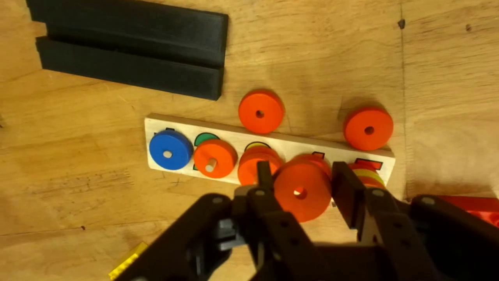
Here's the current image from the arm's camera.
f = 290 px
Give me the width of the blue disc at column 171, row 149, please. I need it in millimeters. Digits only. 38
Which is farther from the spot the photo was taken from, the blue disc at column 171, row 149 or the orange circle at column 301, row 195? blue disc
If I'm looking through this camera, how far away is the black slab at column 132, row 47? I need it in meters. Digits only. 0.223
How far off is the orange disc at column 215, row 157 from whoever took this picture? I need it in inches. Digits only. 9.5
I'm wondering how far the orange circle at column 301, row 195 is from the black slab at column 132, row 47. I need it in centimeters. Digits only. 17.0
